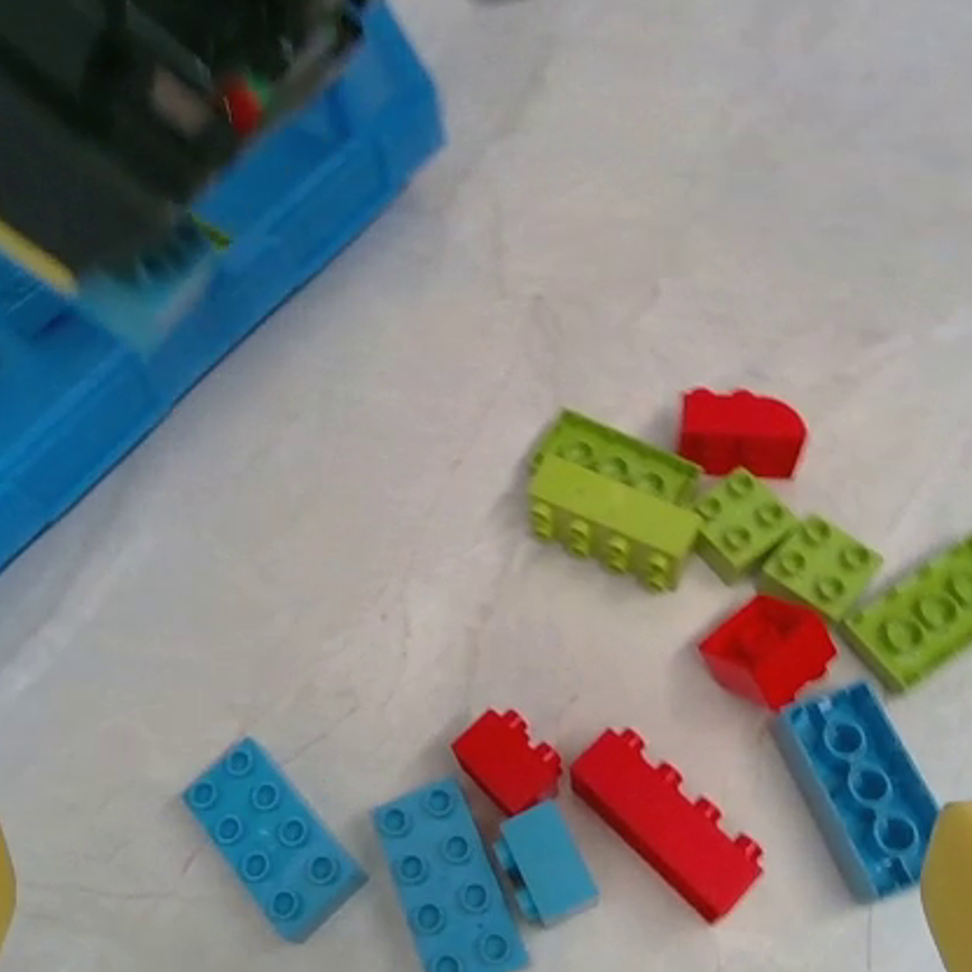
Straight-line from the fingertips, is the long green brick @ (926, 620) at most 100 millimeters away?
Nope
If the red lego @ (671, 830) is your reference, is the long green brick @ (926, 620) up or down in this image?
Up
Horizontally, relative to the red lego @ (671, 830), is the blue brick @ (272, 839) left or right in the picture?
Left
In the image, to move the blue brick @ (272, 839) to the long green brick @ (926, 620), is the direction down or up?
Up
